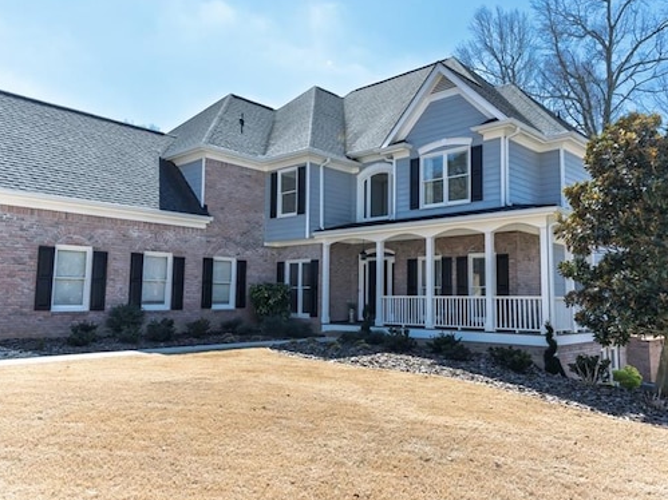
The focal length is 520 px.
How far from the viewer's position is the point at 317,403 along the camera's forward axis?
7187 millimetres

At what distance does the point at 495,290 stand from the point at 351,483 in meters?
11.4

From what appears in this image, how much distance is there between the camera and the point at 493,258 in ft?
43.6

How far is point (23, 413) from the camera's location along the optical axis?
6.25 meters

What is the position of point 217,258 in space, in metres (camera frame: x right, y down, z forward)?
(-4.05, 0.30, 18.22)

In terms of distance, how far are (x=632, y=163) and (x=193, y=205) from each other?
13.4 m

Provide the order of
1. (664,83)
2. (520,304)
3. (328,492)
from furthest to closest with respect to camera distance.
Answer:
(664,83), (520,304), (328,492)

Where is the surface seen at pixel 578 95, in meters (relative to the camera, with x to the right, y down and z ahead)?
(13.61, -8.58, 28.04)

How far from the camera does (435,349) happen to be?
41.4 ft

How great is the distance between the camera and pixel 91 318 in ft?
49.5

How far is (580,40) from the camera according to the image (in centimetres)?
2769

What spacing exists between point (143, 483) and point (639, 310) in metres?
8.57

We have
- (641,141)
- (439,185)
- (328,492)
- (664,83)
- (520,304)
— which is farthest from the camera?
(664,83)

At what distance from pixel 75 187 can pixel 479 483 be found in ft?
46.9

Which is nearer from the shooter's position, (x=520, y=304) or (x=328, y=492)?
(x=328, y=492)

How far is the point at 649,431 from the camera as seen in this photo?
6.78 metres

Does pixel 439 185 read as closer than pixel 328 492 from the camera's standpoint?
No

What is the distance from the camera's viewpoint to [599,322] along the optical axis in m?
9.82

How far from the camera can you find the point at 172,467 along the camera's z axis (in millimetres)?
4761

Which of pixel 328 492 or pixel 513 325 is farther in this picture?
pixel 513 325

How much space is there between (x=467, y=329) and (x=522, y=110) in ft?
27.3

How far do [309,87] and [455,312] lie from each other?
1293 centimetres

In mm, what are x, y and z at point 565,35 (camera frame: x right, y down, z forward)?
(12846, -11909, 28016)
